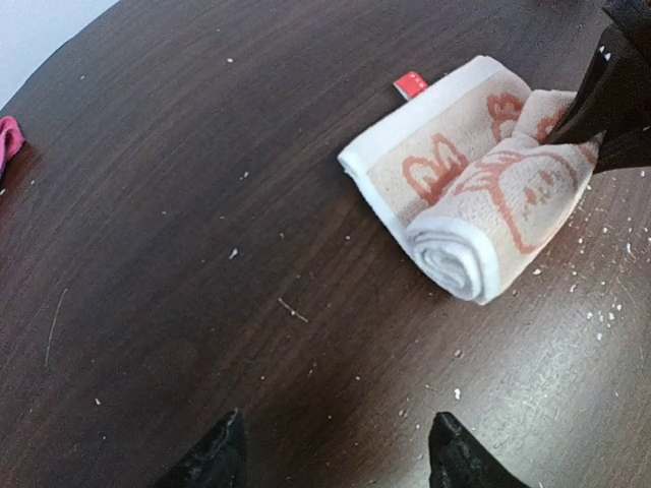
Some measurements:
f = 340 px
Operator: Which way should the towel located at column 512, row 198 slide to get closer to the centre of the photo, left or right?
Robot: left
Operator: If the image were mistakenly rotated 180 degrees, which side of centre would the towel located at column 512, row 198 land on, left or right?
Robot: left
